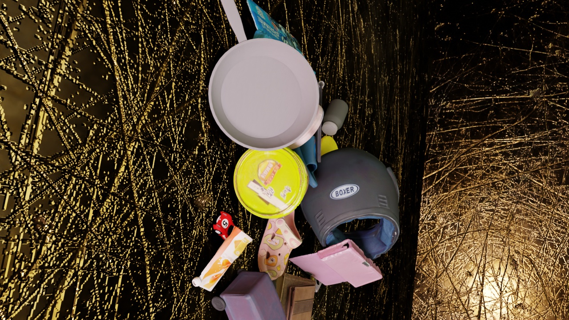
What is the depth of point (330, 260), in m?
1.05
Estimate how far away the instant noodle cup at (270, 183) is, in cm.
81.1
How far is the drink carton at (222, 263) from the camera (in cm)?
73.5
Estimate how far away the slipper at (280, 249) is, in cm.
92.4
